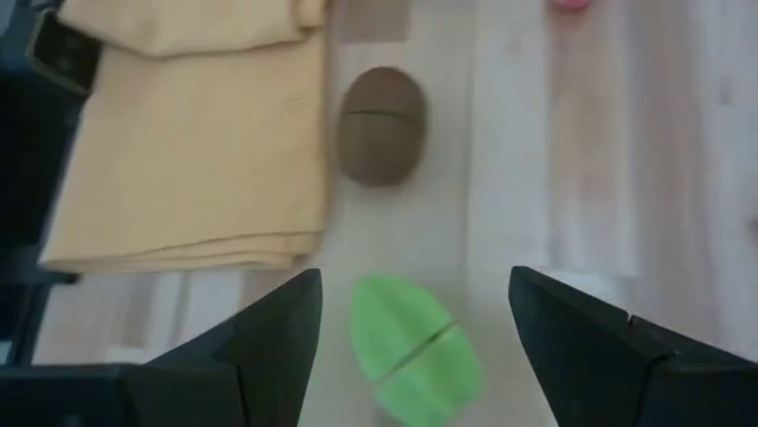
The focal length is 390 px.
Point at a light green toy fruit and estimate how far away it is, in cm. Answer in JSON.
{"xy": [419, 363], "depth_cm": 17.0}
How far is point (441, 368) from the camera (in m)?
0.172
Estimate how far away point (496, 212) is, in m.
0.219
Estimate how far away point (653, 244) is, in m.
0.202
